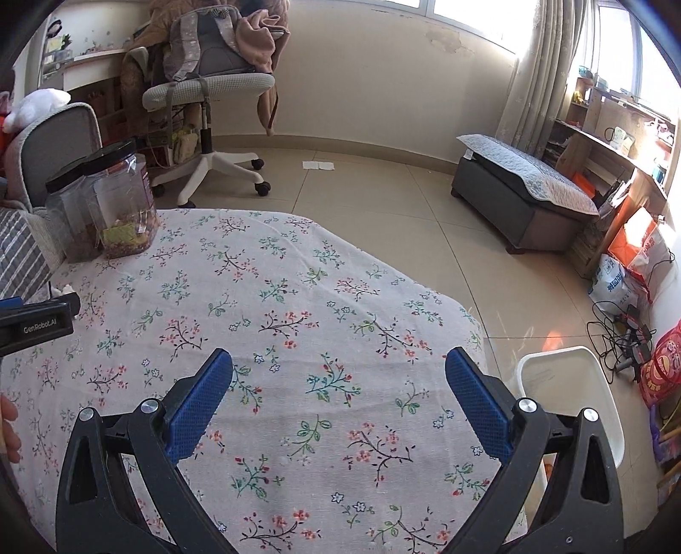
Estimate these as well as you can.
- Need depth of the office chair located at (x=204, y=89) from the camera. Give it in mm. Roughly is fine. Don't use digits.
- Five hundred sixty-eight millimetres.
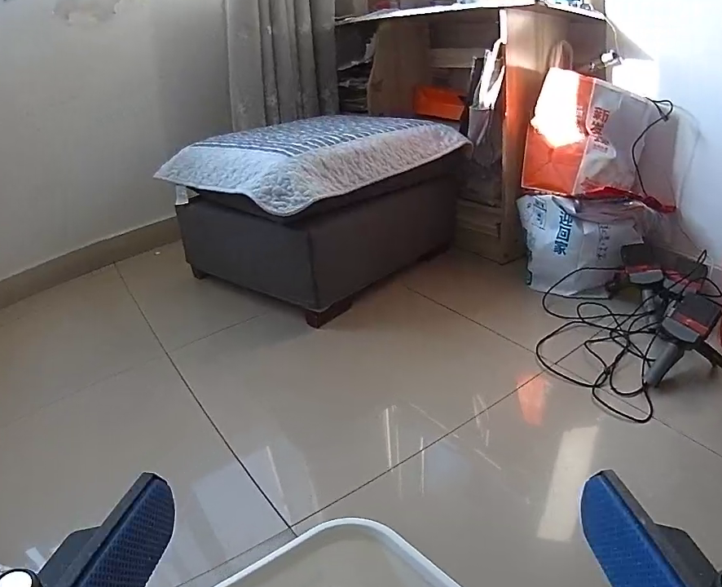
- Need depth of the grey ottoman located at (x=324, y=207) from the camera. Give it in mm. Roughly is fine. Don't use digits.
- One thousand thirty-three millimetres.
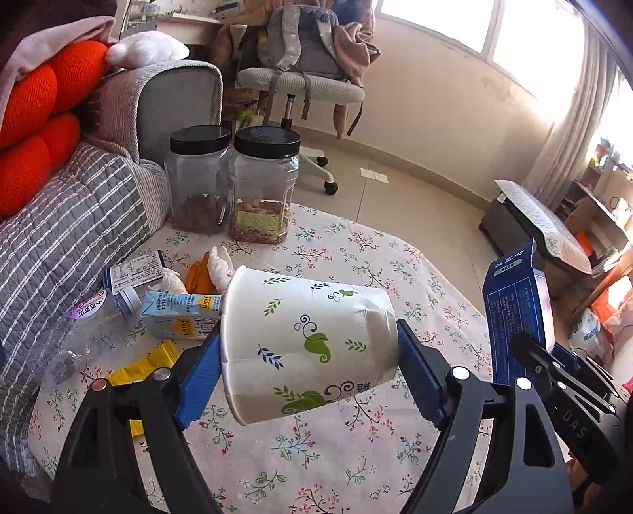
- Need depth of the small printed box located at (x=135, y=268) from the camera. Give it in mm. Roughly is fine. Don't use digits.
- Two hundred sixty-four millimetres.
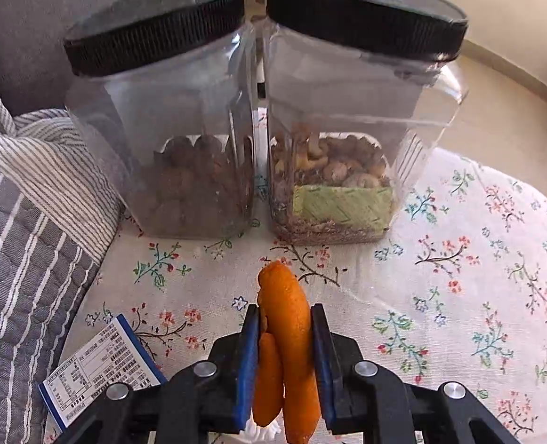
- Need depth of the crumpled white tissue located at (x=261, y=433) from the camera. Give it in mm. Roughly is fine. Don't use digits.
- One hundred thirty-three millimetres.
